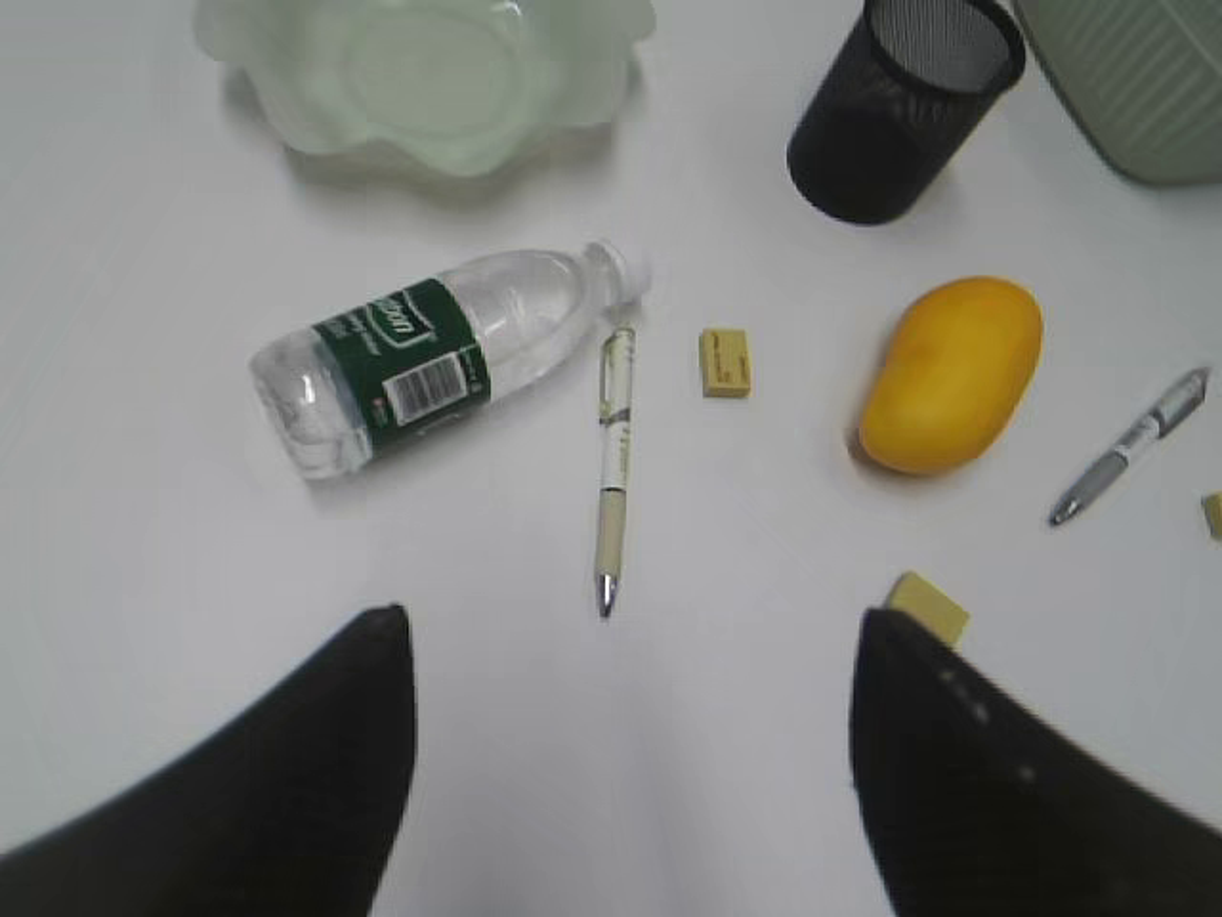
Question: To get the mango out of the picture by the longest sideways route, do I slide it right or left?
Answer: Left

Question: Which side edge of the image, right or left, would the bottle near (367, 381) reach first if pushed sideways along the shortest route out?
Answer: Left

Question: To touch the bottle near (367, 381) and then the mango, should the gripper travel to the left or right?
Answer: Right

